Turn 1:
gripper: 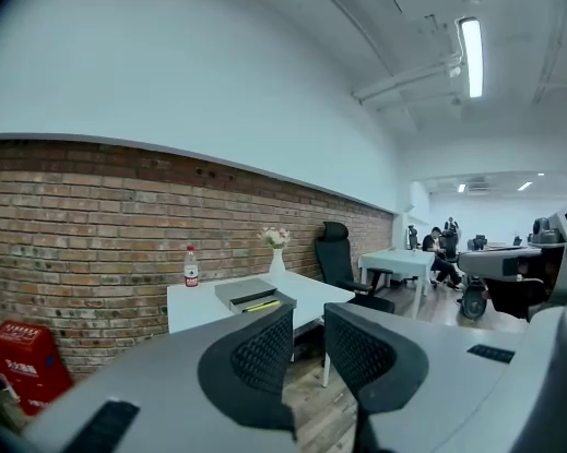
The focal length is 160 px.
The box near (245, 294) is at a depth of 66.1 centimetres.
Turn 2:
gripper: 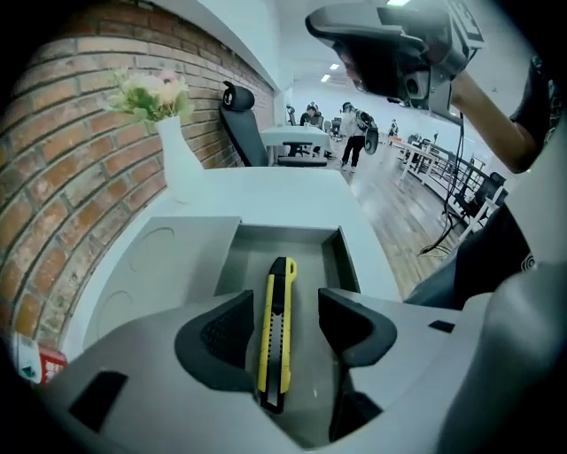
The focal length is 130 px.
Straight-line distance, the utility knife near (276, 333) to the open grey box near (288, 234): 12.0 centimetres.
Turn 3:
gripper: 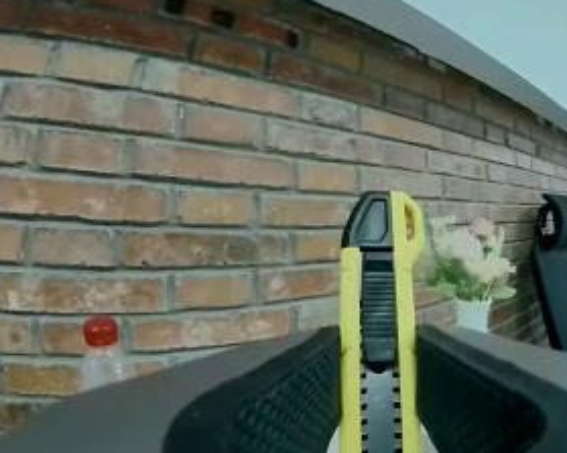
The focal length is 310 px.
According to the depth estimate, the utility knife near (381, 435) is 9.7 centimetres from the camera.
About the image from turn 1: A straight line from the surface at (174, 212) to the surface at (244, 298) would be 56.1 centimetres long.
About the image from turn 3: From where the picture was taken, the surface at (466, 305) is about 39.2 centimetres away.
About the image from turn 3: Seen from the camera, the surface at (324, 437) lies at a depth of 9.7 centimetres.
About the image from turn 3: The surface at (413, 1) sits 37.4 centimetres from the camera.
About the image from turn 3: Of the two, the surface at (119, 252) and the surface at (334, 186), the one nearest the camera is the surface at (119, 252).
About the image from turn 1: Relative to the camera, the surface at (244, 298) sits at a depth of 63.8 centimetres.
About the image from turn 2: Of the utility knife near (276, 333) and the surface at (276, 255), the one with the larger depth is the surface at (276, 255).
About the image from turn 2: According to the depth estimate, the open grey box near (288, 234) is 18.5 centimetres from the camera.
